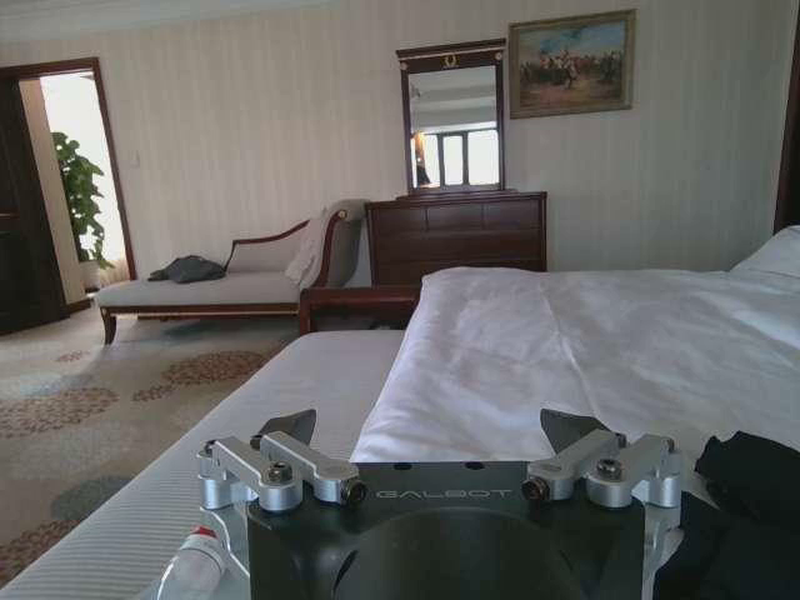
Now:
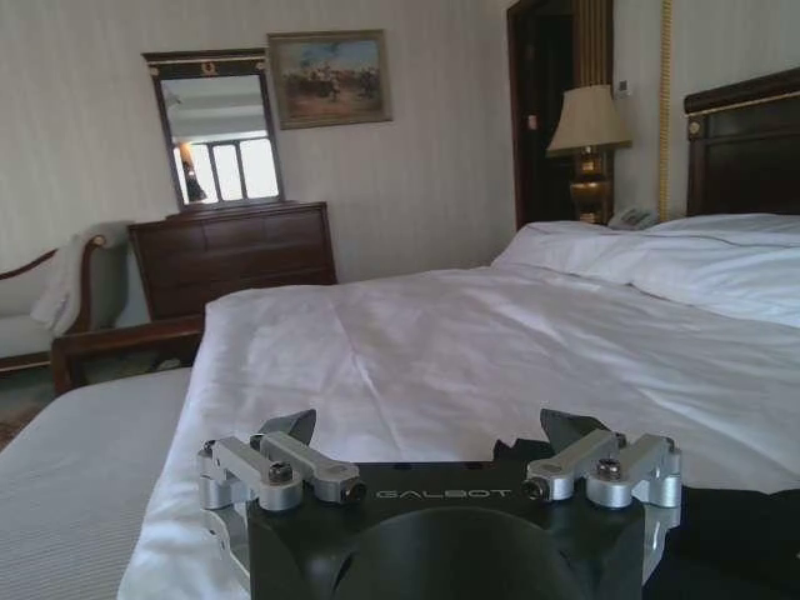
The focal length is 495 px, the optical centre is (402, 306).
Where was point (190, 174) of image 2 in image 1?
[420, 161]
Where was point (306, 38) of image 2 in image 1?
[549, 25]
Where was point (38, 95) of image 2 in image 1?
[312, 91]
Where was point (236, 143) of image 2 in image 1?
[465, 133]
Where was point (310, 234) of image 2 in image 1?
[526, 222]
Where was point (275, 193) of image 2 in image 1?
[496, 180]
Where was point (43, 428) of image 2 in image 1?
[289, 357]
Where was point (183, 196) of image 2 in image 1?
[413, 181]
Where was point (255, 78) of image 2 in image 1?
[492, 68]
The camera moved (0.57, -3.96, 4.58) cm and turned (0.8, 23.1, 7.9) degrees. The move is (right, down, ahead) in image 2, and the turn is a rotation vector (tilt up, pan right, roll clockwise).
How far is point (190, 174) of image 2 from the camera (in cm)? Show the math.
Same point in image 1: (420, 161)
Lens distortion: small
Corrected for the turn = (420, 161) rotated by (-0.8, -23.1, -7.9) degrees = (191, 171)
Parallax in y = 171 - 174 = -3 px, too small to triangulate
Estimated depth ~ 310.8 cm
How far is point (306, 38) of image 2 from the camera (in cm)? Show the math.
Same point in image 1: (549, 25)
Lens distortion: small
Corrected for the turn = (549, 25) rotated by (-0.8, -23.1, -7.9) degrees = (307, 36)
Parallax in y = 36 - 38 = -2 px, too small to triangulate
Estimated depth ~ 314.7 cm
